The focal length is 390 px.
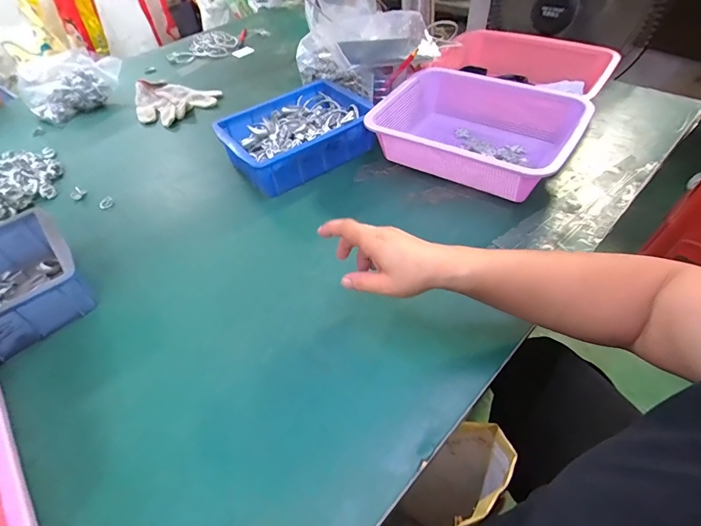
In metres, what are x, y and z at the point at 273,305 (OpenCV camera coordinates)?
(-0.097, 0.053, 0.491)

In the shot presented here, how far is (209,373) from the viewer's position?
440 millimetres

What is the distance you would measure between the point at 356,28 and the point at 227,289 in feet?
1.98

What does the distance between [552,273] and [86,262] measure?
0.62 m

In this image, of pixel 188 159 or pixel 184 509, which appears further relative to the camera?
pixel 188 159

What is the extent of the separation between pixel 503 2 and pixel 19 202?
1120mm

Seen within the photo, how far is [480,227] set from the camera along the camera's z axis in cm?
56.8

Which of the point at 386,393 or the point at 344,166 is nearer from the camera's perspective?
the point at 386,393

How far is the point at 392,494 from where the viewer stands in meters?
0.35

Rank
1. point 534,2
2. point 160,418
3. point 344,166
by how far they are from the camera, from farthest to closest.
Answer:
point 534,2 > point 344,166 > point 160,418

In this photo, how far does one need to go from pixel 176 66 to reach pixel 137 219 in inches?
22.68

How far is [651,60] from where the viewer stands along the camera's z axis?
1.74 m

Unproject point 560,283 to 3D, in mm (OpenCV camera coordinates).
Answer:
(196, 19, 366)

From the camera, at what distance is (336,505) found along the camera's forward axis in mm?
349

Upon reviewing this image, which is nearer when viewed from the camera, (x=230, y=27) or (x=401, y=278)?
(x=401, y=278)

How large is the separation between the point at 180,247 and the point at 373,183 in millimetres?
316

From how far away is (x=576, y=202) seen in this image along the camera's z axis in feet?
1.89

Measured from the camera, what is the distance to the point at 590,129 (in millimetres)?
702

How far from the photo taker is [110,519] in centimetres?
35.2

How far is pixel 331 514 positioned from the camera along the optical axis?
345mm

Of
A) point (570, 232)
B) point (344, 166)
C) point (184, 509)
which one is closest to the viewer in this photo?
point (184, 509)

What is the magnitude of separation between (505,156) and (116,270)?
24.65 inches

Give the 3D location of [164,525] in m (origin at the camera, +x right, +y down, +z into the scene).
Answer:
(-0.163, 0.230, 0.344)
